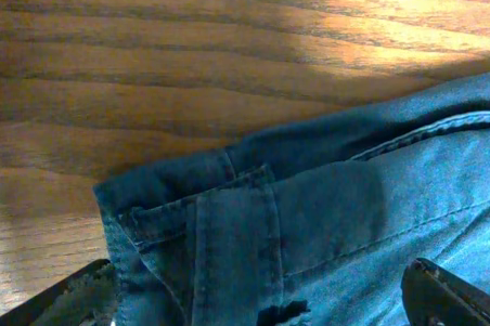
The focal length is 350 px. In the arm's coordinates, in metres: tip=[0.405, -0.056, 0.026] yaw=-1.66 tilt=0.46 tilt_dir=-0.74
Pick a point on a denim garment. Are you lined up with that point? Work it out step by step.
Denim garment: pixel (268, 230)
Spot straight below the gripper: (245, 255)
Gap right in the picture ≈ 0.008 m
Gap up in the picture ≈ 0.007 m
Picture right, in the arm's axes = (cos(yaw), sin(yaw)) = (cos(-1.66), sin(-1.66)) = (-0.089, -0.996)
Picture up, in the arm's axes = (-sin(yaw), cos(yaw)) = (0.996, -0.089)
Move = gap right × picture right + gap up × picture up = 0.008 × (-0.089, -0.996) + 0.007 × (0.996, -0.089) = (0.006, -0.009) m
New position = tip + move = (0.405, -0.056) + (0.006, -0.009) = (0.411, -0.065) m
Distance to move = √(0.006² + (-0.009)²) = 0.011 m
Lined up (within 0.02 m)? 0.011 < 0.02, so yes
